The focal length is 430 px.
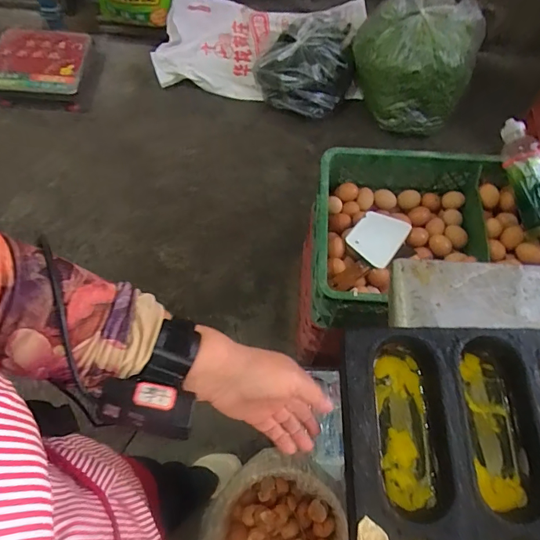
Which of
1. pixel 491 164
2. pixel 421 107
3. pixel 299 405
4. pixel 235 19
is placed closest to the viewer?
pixel 299 405

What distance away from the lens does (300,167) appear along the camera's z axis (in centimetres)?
151.7

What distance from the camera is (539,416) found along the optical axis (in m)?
0.445

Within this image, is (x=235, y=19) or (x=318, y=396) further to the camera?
(x=235, y=19)

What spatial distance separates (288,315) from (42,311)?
3.339ft

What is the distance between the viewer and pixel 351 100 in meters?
1.717

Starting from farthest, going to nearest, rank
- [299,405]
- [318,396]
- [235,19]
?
[235,19] > [299,405] > [318,396]

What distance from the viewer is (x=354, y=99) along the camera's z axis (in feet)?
5.675

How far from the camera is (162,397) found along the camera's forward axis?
1.058 ft

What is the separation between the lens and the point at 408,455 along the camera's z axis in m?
0.454

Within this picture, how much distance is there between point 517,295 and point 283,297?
0.822 meters

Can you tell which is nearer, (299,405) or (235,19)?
(299,405)

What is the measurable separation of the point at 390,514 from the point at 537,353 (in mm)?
241

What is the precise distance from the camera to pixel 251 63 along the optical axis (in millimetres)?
1771

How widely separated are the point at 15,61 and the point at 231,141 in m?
0.830

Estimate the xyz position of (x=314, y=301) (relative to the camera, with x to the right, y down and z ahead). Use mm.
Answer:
(89, 64, 870)

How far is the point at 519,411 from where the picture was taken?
469 mm

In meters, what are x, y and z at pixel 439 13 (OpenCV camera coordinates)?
(0.564, -0.849, 1.467)

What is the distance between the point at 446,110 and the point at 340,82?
1.358ft

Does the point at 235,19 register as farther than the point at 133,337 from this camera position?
Yes

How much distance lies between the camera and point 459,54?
1503mm

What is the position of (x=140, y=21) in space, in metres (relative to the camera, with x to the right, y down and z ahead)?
(-0.487, -0.933, 1.676)

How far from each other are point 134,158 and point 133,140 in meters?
0.075
